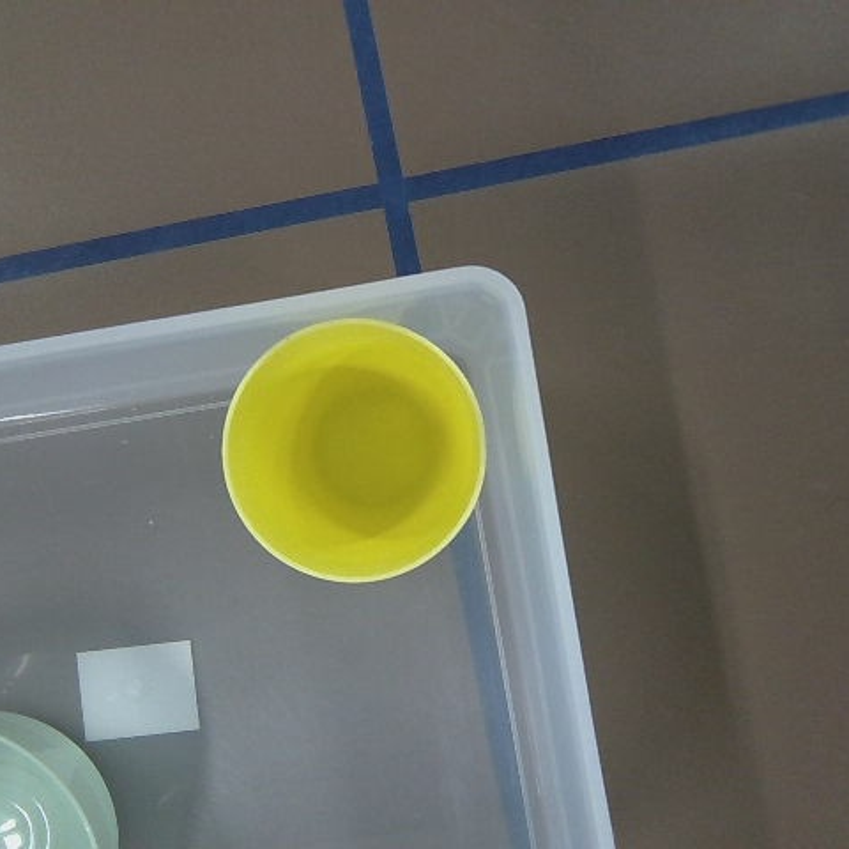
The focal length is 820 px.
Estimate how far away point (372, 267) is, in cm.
32.5
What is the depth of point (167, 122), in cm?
32.7
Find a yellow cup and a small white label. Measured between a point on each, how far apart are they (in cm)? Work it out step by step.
Yellow cup: pixel (352, 441), depth ~ 30.1 cm
Small white label: pixel (137, 688), depth ~ 31.8 cm
Offset in the image plane ~ 12.8 cm
Depth offset = 31.8 - 30.1 = 1.7 cm
Straight-line distance = sqrt(offset in the image plane**2 + depth offset**2) = sqrt(12.8**2 + 1.7**2) = 12.9 cm
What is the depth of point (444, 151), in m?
0.33
